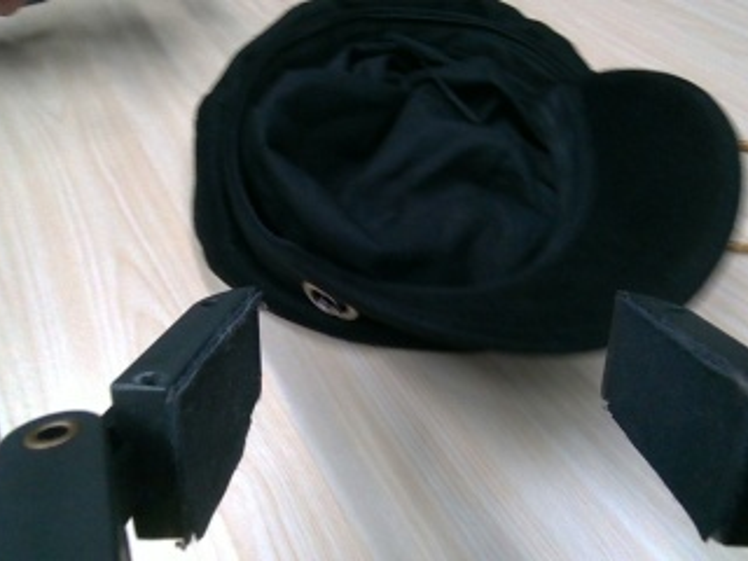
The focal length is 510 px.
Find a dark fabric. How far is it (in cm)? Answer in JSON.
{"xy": [454, 178], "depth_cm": 24.6}
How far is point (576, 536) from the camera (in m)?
0.181
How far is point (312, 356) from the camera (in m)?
0.228
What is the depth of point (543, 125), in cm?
25.4
